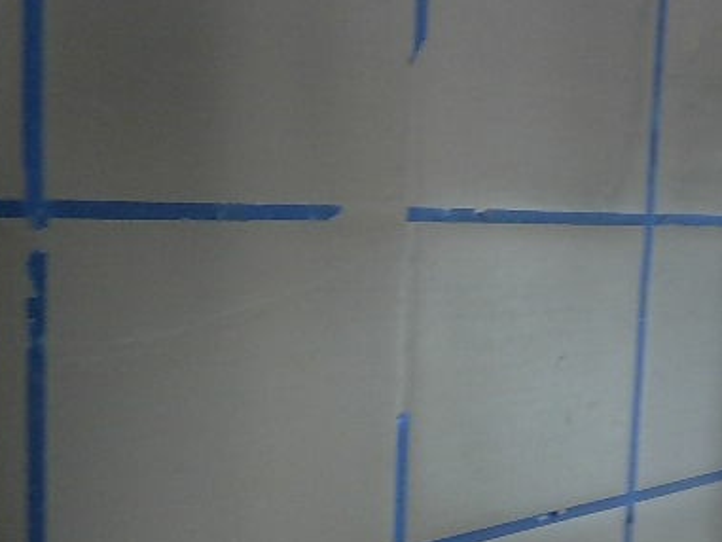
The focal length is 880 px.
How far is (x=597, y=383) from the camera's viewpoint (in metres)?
0.715

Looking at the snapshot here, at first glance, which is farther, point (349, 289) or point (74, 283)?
point (349, 289)

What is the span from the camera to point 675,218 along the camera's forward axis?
75.5 centimetres

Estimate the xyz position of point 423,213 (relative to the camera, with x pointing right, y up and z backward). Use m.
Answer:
(0.043, 0.040, -0.607)

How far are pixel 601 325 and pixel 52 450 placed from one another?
0.436 meters

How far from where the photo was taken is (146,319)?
504 millimetres

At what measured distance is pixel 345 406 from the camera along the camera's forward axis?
0.581m

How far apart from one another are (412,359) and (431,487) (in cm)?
9.8

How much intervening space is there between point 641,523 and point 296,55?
0.504 metres

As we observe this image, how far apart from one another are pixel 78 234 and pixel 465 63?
29.1cm

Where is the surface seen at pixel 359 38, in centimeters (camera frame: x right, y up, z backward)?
(-0.1, 14.8, -57.0)

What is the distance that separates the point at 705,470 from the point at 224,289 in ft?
1.716

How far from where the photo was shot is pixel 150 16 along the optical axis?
496 millimetres

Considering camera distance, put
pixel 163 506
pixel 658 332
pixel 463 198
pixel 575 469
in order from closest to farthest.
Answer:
pixel 163 506 < pixel 463 198 < pixel 575 469 < pixel 658 332

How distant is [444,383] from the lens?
2.053ft

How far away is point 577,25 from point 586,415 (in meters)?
0.309

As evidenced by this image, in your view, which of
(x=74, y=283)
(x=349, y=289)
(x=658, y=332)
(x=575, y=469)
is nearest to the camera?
(x=74, y=283)

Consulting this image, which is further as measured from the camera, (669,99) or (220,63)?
(669,99)

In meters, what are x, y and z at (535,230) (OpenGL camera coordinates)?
(0.133, 0.031, -0.666)

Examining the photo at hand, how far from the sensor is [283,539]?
1.841ft

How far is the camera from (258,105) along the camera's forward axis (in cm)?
53.4

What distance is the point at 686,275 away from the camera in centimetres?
76.9
